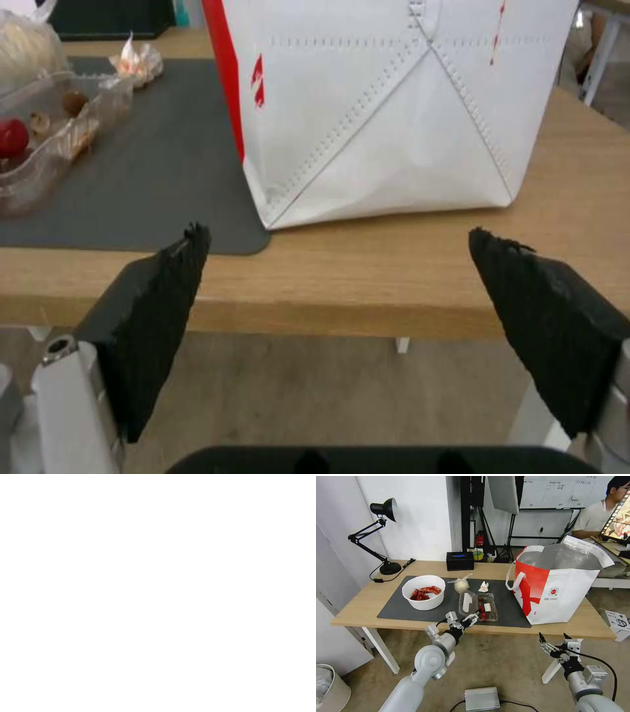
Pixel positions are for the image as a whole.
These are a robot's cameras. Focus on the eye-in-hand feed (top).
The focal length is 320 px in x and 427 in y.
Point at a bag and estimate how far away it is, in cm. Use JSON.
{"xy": [393, 111], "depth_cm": 20.4}
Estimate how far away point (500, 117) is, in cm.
21.7
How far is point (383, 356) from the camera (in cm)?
107.8
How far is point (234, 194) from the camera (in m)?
0.279
